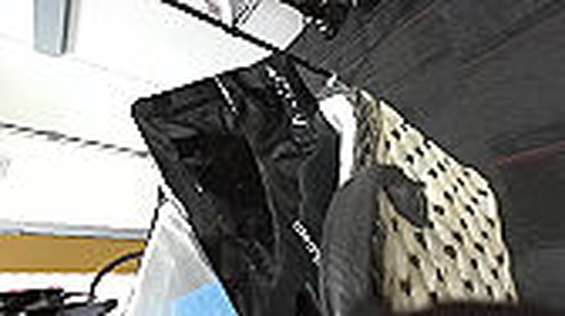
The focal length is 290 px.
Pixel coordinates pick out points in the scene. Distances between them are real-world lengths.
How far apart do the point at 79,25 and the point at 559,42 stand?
1.89 meters

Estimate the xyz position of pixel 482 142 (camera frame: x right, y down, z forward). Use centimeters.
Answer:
(60.3, -5.2, 84.6)

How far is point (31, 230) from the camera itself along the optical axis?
1249 mm

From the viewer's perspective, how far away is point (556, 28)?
756 millimetres

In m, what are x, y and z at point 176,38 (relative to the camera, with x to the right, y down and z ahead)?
(-0.532, -0.664, 1.593)

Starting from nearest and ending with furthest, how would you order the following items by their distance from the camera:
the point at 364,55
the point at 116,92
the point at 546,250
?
the point at 546,250, the point at 364,55, the point at 116,92

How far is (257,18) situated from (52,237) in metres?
1.42

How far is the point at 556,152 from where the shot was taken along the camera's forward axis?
27.95 inches

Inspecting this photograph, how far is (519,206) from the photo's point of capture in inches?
29.43

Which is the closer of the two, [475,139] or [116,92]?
[475,139]

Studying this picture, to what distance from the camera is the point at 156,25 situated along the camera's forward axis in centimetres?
151.8

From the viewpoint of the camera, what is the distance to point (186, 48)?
5.424 feet

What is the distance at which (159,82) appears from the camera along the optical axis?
1.82 metres

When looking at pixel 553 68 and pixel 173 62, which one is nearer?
pixel 553 68

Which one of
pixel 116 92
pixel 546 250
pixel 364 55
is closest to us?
pixel 546 250

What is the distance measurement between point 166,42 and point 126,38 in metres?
0.20

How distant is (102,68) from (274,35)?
100.8cm

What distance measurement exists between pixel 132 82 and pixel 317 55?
112.5 centimetres

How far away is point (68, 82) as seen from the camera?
1738mm

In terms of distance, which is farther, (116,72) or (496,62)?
(116,72)

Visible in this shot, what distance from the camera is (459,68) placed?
943mm

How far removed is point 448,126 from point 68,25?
1762mm

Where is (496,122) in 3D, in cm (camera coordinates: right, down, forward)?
(62.9, -10.8, 82.8)
